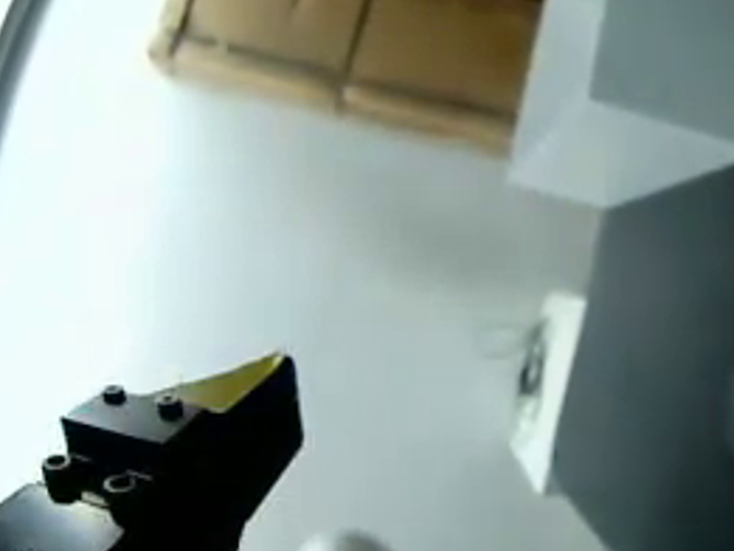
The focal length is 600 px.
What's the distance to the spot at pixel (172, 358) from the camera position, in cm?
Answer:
Its depth is about 166.1 centimetres.
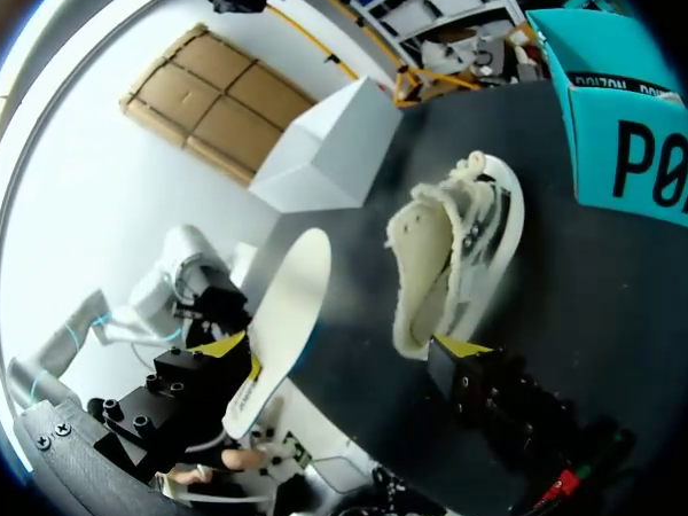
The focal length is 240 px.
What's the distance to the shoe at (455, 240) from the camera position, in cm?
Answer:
Its depth is about 18.0 centimetres.
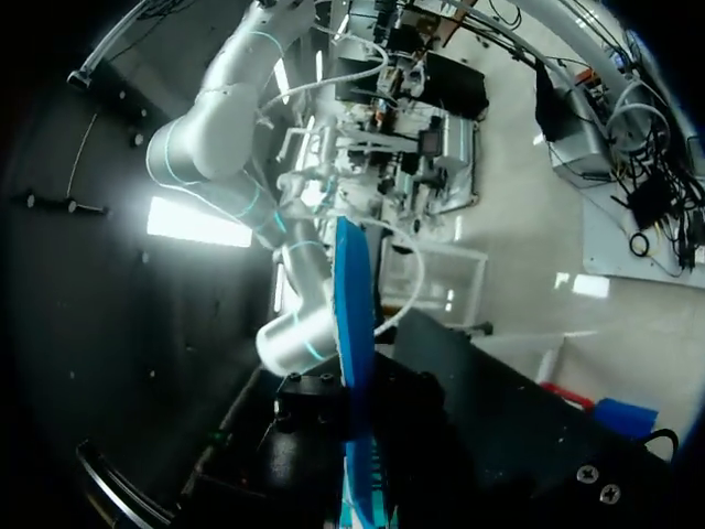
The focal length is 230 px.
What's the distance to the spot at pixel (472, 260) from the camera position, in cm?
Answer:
Its depth is about 147.6 centimetres.
